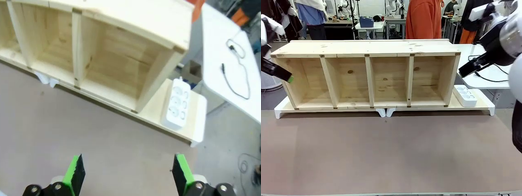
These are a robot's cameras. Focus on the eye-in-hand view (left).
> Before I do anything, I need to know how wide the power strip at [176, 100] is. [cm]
8.4 cm
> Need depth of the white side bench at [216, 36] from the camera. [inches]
39.8 in
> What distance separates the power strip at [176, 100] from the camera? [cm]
52.0 cm
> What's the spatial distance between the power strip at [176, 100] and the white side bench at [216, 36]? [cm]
88.5 cm
